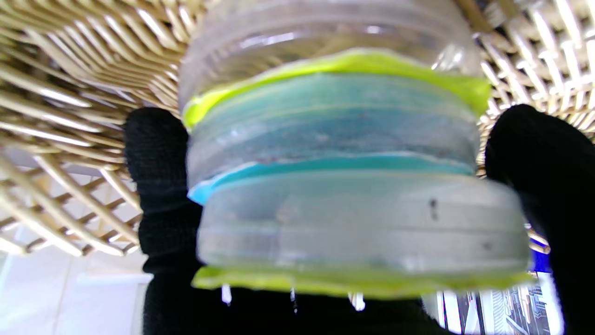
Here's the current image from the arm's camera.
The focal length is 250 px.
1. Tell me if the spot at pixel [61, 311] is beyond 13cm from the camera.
yes
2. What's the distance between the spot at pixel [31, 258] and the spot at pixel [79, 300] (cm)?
It's about 6.3cm.
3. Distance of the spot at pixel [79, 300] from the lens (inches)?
Maybe 10.5in.
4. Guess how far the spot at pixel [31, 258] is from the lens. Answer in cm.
It's roughly 25.3cm from the lens.
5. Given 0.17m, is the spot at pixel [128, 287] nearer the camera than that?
no
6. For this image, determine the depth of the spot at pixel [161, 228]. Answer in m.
Around 0.064m.
